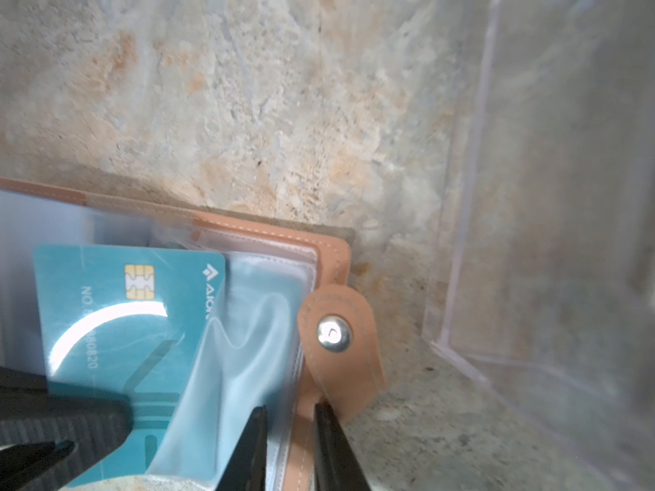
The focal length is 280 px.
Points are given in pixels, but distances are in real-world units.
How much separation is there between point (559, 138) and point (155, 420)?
15.4cm

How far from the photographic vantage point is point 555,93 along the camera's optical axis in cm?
8.3

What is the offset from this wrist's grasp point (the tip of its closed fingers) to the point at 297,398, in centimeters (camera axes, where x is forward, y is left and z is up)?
(0.3, -0.1, 0.5)

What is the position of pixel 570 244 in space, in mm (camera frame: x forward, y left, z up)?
(85, -66, 0)

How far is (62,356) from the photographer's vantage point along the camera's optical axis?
79mm

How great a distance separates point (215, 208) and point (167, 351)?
51mm

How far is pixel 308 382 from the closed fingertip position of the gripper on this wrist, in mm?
12

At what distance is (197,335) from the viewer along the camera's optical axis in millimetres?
91

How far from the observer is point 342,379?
0.09 m

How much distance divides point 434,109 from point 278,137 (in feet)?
0.16

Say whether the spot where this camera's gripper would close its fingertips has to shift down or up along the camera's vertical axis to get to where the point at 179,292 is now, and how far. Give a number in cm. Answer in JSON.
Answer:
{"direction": "up", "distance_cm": 4.1}

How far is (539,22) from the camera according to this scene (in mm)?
83

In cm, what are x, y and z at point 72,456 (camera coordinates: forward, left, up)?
(8.1, 8.8, -6.8)

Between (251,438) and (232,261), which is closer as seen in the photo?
(251,438)

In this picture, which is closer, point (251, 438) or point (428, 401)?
point (251, 438)

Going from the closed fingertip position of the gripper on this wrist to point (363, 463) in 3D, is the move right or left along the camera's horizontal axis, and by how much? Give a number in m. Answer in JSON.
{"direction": "right", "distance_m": 0.025}

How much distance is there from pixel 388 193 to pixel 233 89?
6.4 cm

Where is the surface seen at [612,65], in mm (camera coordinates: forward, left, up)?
(82, -70, 42)

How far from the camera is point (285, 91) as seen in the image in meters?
0.09

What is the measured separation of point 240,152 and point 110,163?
6.0 cm

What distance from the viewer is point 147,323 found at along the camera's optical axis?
0.278ft

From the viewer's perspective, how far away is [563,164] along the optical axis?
3.32 inches

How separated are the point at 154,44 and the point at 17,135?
82 mm

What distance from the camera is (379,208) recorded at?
0.302ft
